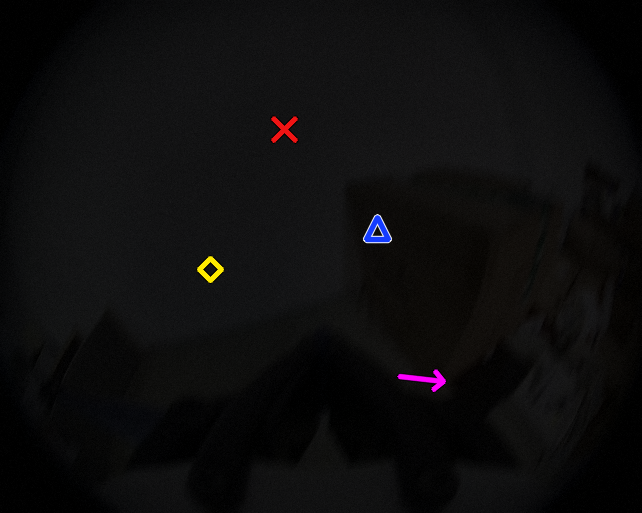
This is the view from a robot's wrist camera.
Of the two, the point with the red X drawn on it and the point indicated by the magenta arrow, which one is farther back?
the point with the red X drawn on it
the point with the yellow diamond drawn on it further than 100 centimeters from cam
no
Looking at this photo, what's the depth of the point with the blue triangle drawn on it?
55.2 centimeters
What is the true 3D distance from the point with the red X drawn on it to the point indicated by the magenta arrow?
95.2 centimeters
